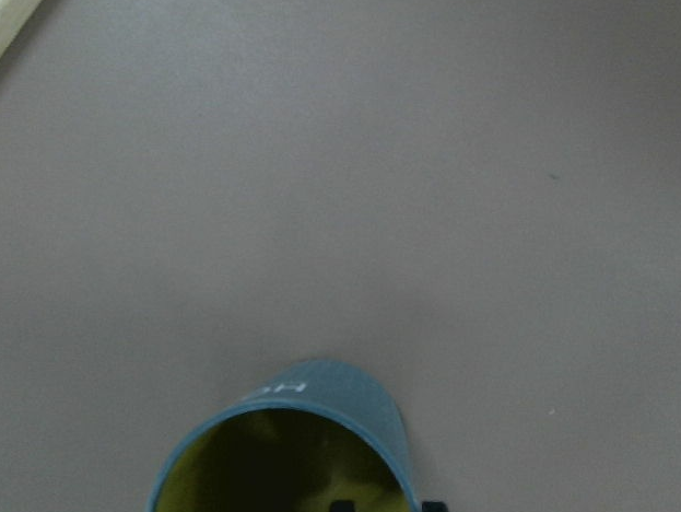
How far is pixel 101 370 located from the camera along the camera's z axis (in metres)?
0.255

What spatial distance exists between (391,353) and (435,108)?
12.3 cm

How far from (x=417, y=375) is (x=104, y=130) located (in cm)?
20.1

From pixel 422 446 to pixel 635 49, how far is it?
0.723 ft

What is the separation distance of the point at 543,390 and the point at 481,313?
46 millimetres

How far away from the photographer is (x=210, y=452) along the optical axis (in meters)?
0.212

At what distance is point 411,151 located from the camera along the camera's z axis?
0.824 feet

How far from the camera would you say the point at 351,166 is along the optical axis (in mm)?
253

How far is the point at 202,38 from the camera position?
0.261 metres

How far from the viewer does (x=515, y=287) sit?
0.801ft

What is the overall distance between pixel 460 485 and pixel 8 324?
24.0 cm

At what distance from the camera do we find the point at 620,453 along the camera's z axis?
236mm

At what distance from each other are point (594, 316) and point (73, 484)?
268mm

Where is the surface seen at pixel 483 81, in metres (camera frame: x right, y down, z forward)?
(0.071, -0.087, 0.251)

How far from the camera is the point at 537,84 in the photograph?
0.249 metres

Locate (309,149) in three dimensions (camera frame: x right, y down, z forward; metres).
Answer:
(-0.015, -0.054, 0.254)

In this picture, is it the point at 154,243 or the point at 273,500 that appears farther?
the point at 154,243

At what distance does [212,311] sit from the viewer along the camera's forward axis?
253 mm

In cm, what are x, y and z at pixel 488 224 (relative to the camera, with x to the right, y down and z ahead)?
(7.2, -1.5, 24.7)
